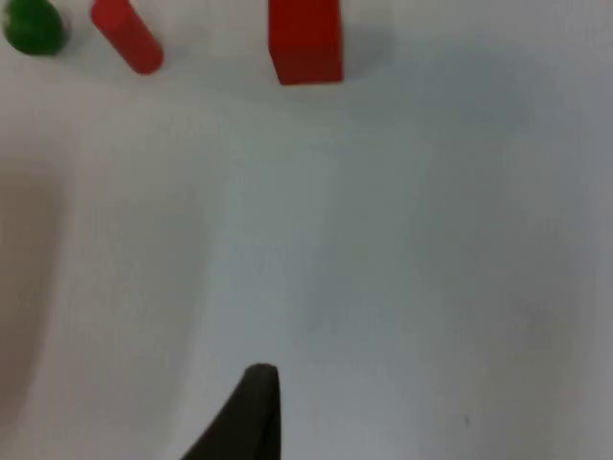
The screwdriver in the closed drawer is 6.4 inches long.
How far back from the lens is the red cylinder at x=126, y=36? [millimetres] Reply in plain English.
Roughly 414 mm.
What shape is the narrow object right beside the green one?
It is shaped like a small cylinder.
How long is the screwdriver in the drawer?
6.4 inches
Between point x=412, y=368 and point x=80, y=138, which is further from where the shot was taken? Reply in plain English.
The farther one is point x=80, y=138.
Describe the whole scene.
A mostly bare, pale grey surface is seen from a camera close to a gripper. Along the top edge are a green rounded object, a slim red cylinder and a red block. A dark piece, likely part of the gripper, pokes in at the bottom, and a brownish area lies along the left edge.
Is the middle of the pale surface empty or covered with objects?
The middle of the pale surface is empty.
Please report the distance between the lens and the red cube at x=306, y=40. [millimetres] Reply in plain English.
386 mm, roughly.
